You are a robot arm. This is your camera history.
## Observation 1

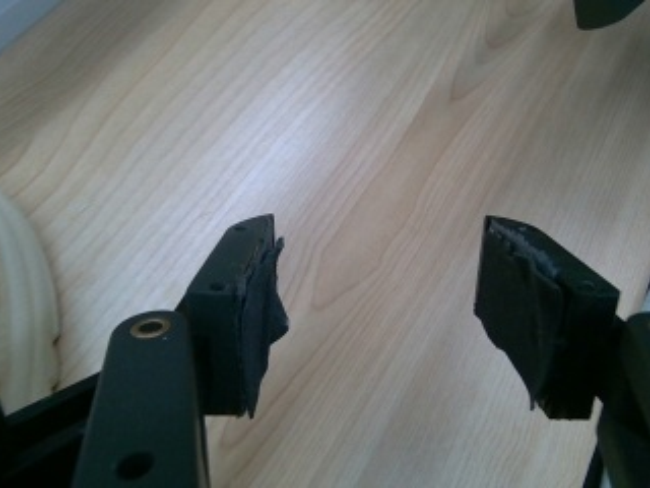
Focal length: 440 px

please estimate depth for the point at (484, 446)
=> 169 millimeters
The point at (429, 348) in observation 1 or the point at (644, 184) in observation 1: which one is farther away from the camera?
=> the point at (644, 184) in observation 1
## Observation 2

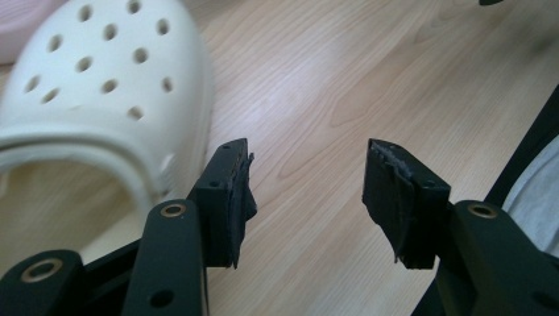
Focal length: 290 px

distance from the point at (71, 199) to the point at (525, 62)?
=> 407 millimeters
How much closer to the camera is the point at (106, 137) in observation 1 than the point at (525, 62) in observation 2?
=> 102 millimeters
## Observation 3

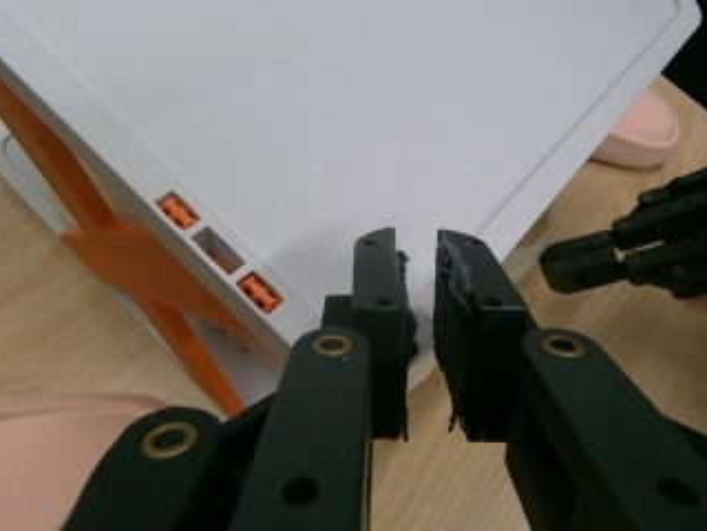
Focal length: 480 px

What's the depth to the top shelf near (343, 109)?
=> 136 millimeters
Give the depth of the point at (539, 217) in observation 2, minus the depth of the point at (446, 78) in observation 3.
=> 73 millimeters
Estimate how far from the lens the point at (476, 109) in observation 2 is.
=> 253 millimeters
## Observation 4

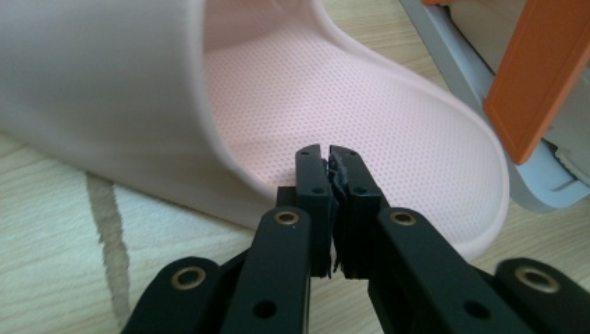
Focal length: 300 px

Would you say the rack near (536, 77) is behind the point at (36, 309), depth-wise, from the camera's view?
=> yes
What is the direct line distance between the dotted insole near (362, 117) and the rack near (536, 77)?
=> 86 millimeters
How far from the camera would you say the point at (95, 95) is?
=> 89 millimeters
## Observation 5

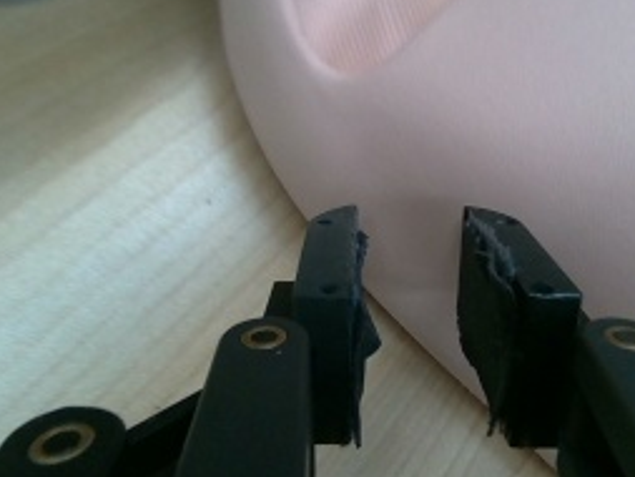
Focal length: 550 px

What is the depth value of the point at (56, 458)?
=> 59 millimeters
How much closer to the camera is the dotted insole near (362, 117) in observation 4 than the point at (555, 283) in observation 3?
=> 140 millimeters
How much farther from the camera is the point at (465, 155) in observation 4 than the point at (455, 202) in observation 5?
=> 36 millimeters
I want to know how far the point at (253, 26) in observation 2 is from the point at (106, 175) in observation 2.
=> 161 millimeters
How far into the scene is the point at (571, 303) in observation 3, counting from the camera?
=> 332 millimeters
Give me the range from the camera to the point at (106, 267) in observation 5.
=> 128 millimeters
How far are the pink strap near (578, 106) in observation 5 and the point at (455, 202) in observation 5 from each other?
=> 26 millimeters
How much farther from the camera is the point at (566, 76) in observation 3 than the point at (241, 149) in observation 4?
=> 49 millimeters
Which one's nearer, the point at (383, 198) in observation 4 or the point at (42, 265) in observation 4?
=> the point at (383, 198) in observation 4
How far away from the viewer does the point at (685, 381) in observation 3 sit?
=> 324 millimeters
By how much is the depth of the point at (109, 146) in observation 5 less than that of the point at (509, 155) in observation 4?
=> 27 millimeters
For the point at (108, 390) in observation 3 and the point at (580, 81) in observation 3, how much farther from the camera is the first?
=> 81 millimeters
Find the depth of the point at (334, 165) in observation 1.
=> 196 millimeters
